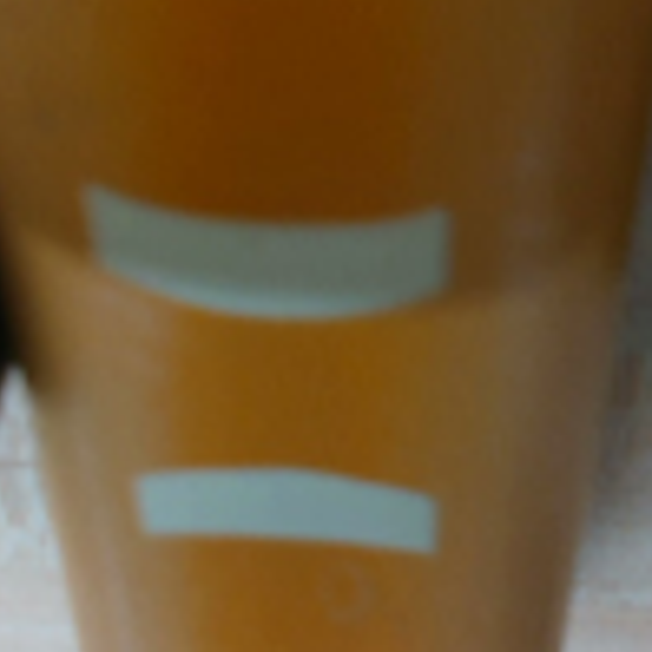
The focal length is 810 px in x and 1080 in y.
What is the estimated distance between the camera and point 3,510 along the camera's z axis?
0.295 ft

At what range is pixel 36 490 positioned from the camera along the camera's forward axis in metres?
0.09

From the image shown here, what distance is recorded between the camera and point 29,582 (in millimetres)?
95

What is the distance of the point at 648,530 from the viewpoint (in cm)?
8.6

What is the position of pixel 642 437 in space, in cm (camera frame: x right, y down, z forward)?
(3.1, 0.8, 8.1)

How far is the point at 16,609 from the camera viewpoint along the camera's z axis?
3.81 inches

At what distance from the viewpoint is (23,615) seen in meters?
0.10

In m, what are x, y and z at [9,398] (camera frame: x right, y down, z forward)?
(-0.032, 0.006, 0.084)

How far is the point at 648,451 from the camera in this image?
0.08 meters

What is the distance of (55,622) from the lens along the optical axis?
0.320 ft

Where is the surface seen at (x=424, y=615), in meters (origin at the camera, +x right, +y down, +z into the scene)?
(0.007, 0.015, 0.057)

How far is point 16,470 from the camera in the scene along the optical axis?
0.286ft
